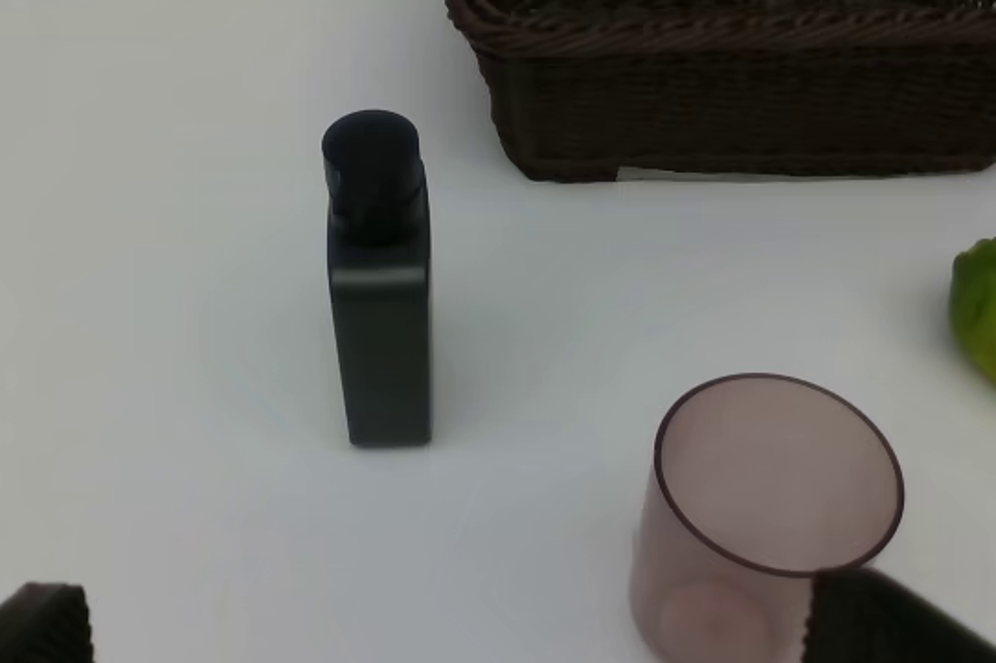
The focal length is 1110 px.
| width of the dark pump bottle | 31 mm. |
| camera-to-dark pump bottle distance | 351 mm. |
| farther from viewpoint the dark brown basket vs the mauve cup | The dark brown basket. |
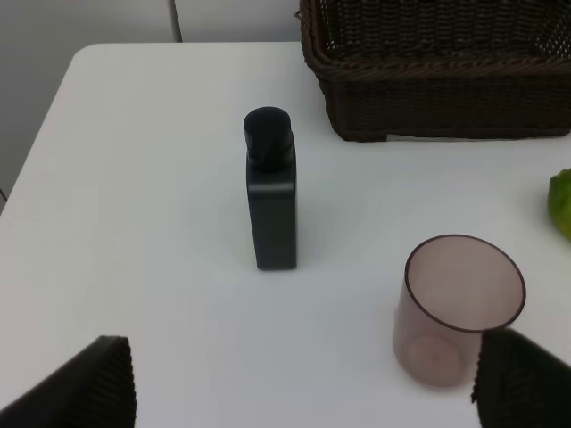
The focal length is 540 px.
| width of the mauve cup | 61 mm. |
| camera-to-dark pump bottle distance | 349 mm. |
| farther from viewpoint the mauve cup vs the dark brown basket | The dark brown basket. |
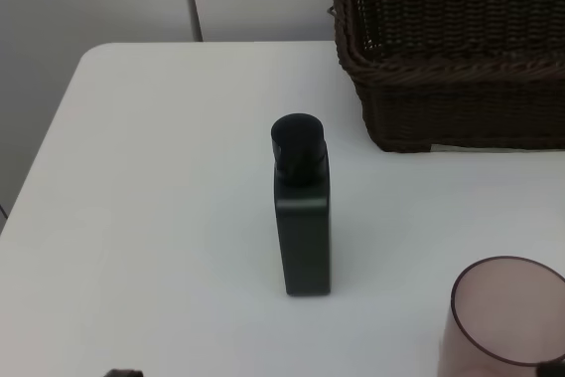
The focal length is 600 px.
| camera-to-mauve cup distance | 350 mm. |
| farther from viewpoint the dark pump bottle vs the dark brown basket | The dark brown basket. |
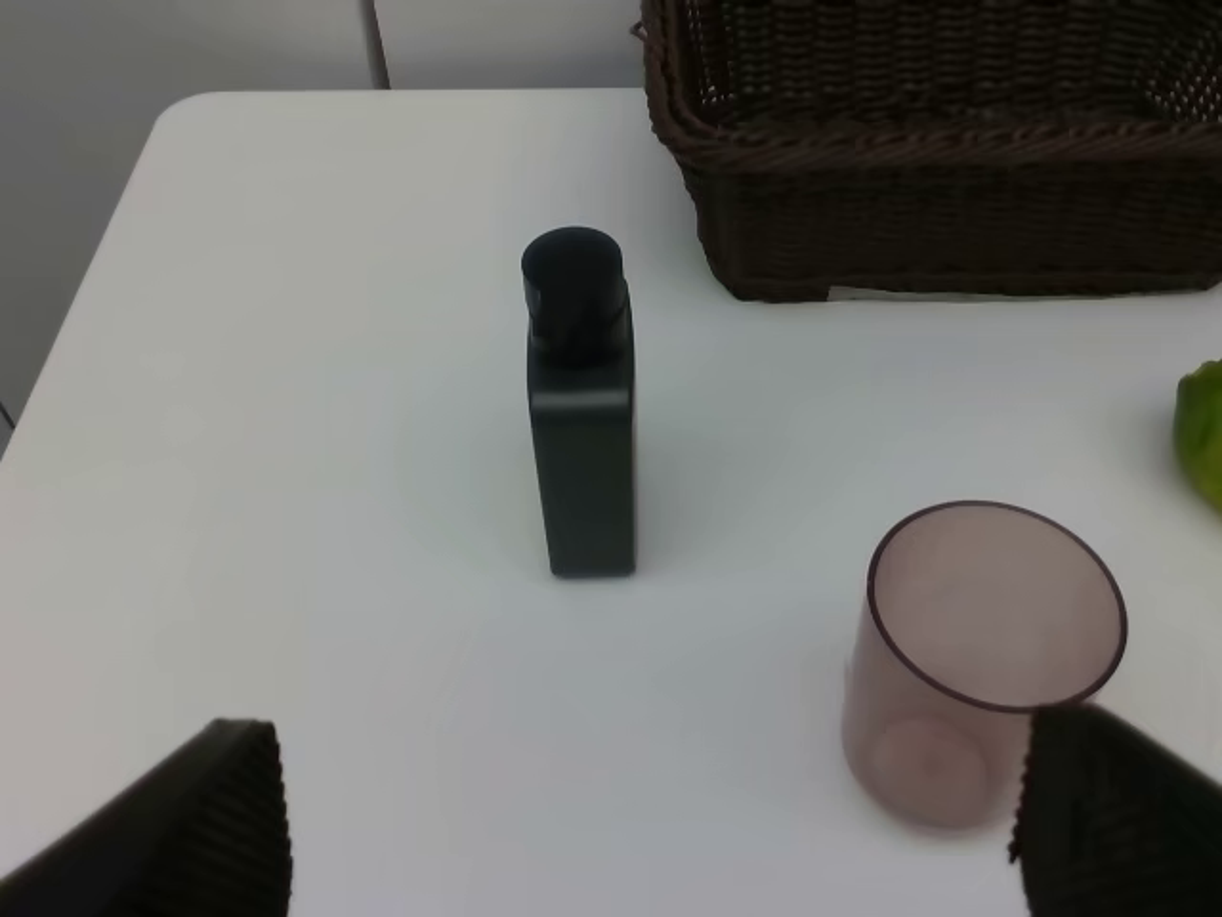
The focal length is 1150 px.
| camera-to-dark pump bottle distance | 350 mm. |
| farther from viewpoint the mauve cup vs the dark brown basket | The dark brown basket. |
